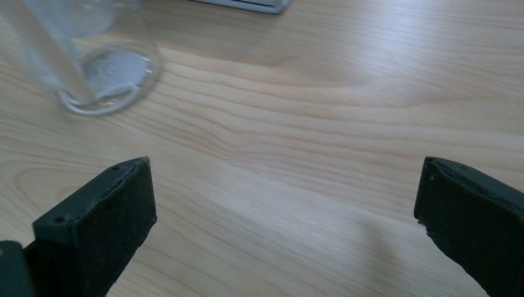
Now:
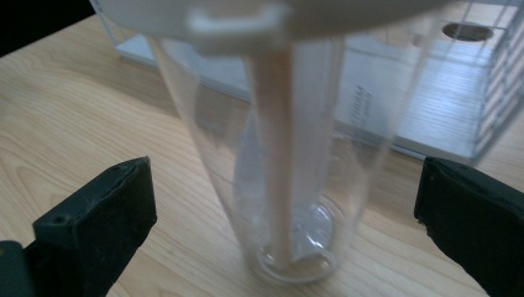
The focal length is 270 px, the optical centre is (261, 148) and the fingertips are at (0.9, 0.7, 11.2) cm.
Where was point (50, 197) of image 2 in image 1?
out of view
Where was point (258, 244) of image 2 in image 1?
[57, 87]
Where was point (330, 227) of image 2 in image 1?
[146, 70]
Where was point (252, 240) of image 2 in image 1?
[47, 83]
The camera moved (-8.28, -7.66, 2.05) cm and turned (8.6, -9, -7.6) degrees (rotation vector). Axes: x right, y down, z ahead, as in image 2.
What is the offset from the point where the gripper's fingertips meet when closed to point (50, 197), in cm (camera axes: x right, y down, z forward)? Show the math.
Same point in image 1: out of view, so can't triangulate
Depth by eye: about 21.2 cm
Right of the camera: about -16.8 cm
Down from the camera: about 3.9 cm
From the fingertips = (right, down, depth) - fingertips = (-16.8, 3.9, 21.2) - (0.9, 0.7, 11.2) = (-17.7, 3.2, 10.0) cm
Would the fingertips close on that exact spot? no
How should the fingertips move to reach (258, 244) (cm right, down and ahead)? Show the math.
Same point in image 1: (57, 87)
Lens distortion: small
Corrected for the turn = (57, 87) rotated by (-8.6, 9, 7.6) degrees = (127, 112)
Shift in y = 112 - 244 = -132 px
Pixels from centre = 112 - 148 = -36 px
Depth = (focal length * move down - pixels from centre * move ahead) / shift = (270 * (-7.66) - (-36) * 2.05) / (-132) = (-2068.2 - (-73.8)) / (-132) = -1994.4 / (-132) = 15.1 cm
Right of the camera = (x - centre x) * depth / focal length = (258 - 261) * 15.1 / 270 = -0.2 cm
Down from the camera = (y - centre y) * depth / focal length = (244 - 148) * 15.1 / 270 = 5.4 cm
From the fingertips = (right, down, depth) - fingertips = (-0.2, 5.4, 15.1) - (0.9, 0.7, 11.2) = (-1.1, 4.7, 3.9) cm
Would the fingertips close on that exact spot? no
